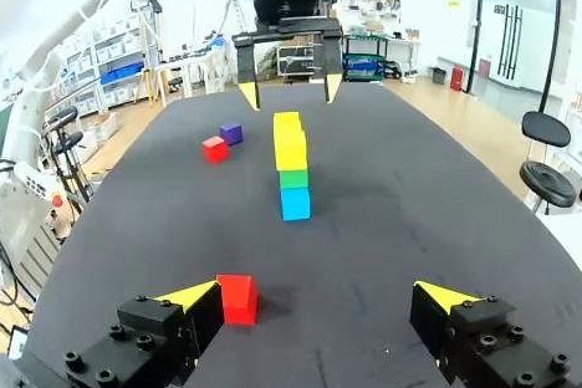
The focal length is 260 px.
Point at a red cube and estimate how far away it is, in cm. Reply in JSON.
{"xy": [239, 292], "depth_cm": 18.1}
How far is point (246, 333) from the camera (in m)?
0.183
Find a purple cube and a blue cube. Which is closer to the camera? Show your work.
Purple cube: pixel (231, 133), depth ≈ 42.6 cm
Blue cube: pixel (295, 197), depth ≈ 27.8 cm
Compare the depths: 27.8 < 42.6
Closer: blue cube
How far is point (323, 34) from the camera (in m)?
0.276
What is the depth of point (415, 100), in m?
3.338
